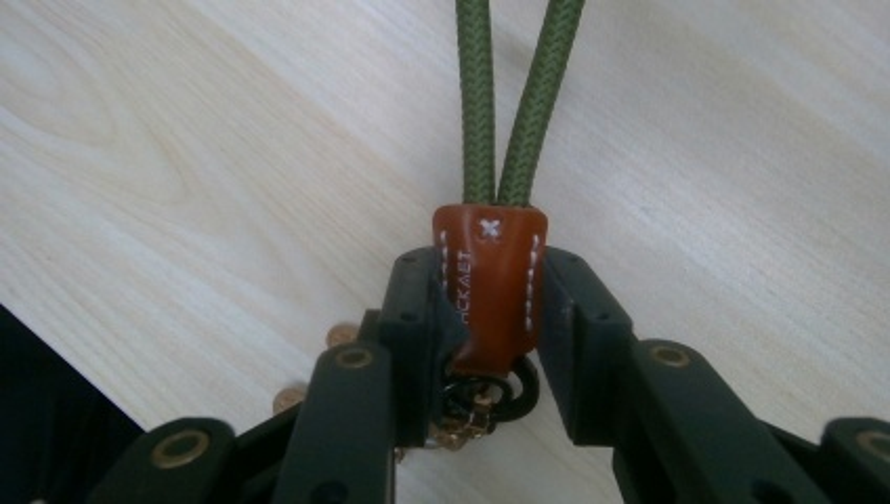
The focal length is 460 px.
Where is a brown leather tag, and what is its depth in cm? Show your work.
Pixel: (490, 238)
Edges: (481, 372), (491, 206)
Size in pixels = √((491 - 481)² + (372 - 206)²) = 166 px
True size ≈ 3.2 cm
Depth = focal length · true size / size in pixels = 460 · 3.2 / 166 = 8.9 cm
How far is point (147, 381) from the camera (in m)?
0.138
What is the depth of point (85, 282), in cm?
13.9
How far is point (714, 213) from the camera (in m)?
0.128
